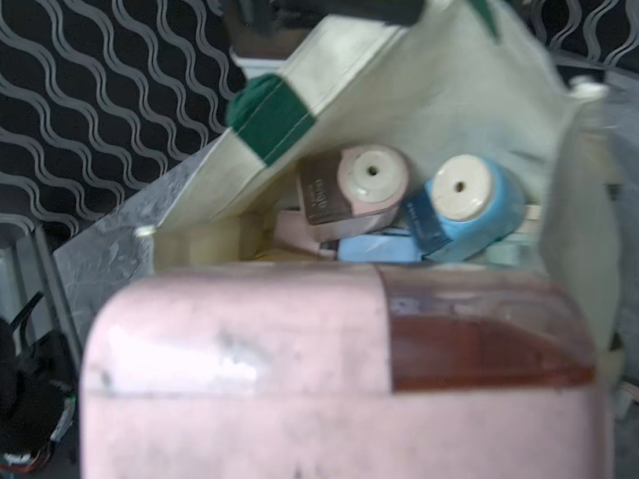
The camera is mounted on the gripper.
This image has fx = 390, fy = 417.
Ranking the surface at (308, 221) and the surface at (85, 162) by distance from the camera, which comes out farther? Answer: surface at (85, 162)
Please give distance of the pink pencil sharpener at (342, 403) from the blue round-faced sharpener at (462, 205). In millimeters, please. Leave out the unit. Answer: 261
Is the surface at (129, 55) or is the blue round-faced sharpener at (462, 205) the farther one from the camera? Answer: surface at (129, 55)
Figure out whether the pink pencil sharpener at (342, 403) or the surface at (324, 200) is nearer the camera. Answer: pink pencil sharpener at (342, 403)
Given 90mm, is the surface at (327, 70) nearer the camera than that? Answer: No.
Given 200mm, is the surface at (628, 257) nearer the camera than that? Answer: No.
